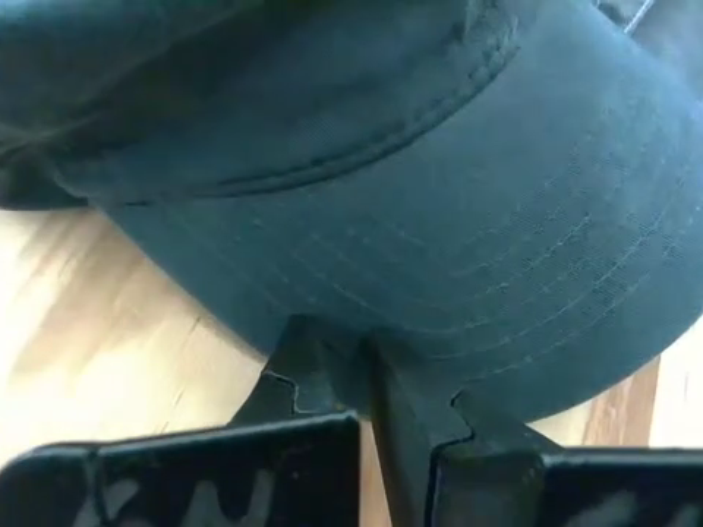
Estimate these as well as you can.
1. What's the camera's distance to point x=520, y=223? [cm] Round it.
13 centimetres.
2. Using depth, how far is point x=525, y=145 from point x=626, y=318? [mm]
56 millimetres.
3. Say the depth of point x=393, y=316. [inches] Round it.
5 inches.
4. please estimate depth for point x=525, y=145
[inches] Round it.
5 inches.
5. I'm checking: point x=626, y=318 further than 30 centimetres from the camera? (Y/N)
N.
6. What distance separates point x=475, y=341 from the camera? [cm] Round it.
13 centimetres.
